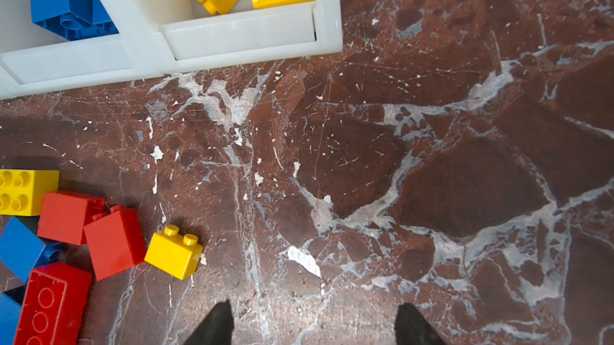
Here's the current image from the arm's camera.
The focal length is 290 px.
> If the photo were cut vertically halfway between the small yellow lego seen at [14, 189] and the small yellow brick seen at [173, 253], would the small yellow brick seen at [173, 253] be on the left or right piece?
Right
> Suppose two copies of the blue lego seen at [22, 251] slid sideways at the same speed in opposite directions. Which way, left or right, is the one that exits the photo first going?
Left
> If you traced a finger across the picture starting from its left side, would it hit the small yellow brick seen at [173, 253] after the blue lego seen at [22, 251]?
Yes
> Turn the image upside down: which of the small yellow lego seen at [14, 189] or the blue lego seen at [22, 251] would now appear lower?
The small yellow lego
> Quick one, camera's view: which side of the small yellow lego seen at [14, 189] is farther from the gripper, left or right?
Left
